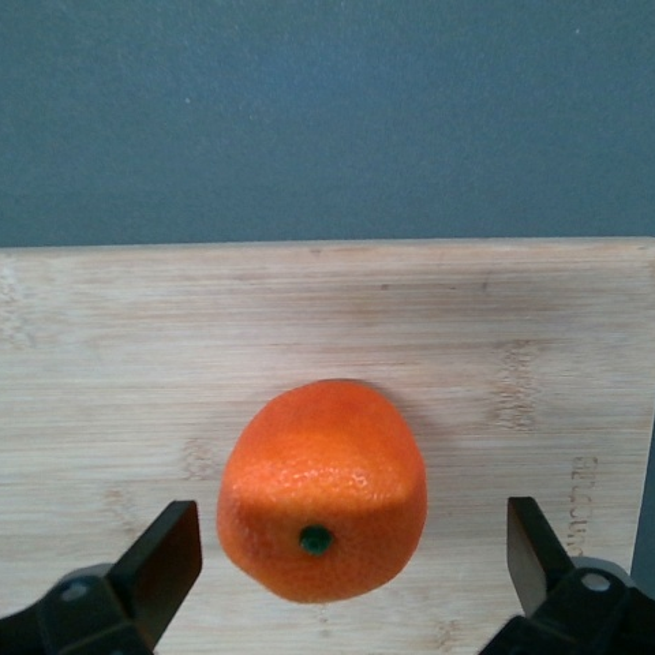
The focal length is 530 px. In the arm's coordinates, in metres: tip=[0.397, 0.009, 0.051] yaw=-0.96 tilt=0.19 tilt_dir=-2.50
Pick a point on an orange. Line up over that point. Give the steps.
Orange: at (322, 498)
Where the gripper would land: (355, 533)
Offset right in the image ≈ -0.008 m
Offset up in the image ≈ 0.018 m
Image right, in the arm's axes = (cos(yaw), sin(yaw)) = (cos(-0.96), sin(-0.96)) = (0.574, -0.819)
Image up, in the arm's axes = (-sin(yaw), cos(yaw)) = (0.819, 0.574)
Move = offset right × image right + offset up × image up = -0.008 × (0.574, -0.819) + 0.018 × (0.819, 0.574) = (0.010, 0.017) m
New position = tip + move = (0.397, 0.009) + (0.010, 0.017) = (0.407, 0.026) m
Distance to move = √(0.010² + 0.017²) = 0.01972 m
Lined up already (within 0.02 m)? 0.01972 < 0.02, so yes
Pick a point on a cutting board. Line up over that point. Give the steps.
Cutting board: at (113, 369)
Where the gripper would land: (355, 533)
Offset right in the image ≈ -0.090 m
Offset up in the image ≈ 0.041 m
Image right, in the arm's axes = (cos(yaw), sin(yaw)) = (cos(-0.96), sin(-0.96)) = (0.574, -0.819)
Image up, in the arm's axes = (-sin(yaw), cos(yaw)) = (0.819, 0.574)
Move = offset right × image right + offset up × image up = -0.090 × (0.574, -0.819) + 0.041 × (0.819, 0.574) = (-0.018, 0.097) m
New position = tip + move = (0.397, 0.009) + (-0.018, 0.097) = (0.379, 0.106) m
Distance to move = √((-0.018)² + 0.097²) = 0.099 m
Lined up already (within 0.02 m)? 0.099 ≥ 0.02, so no
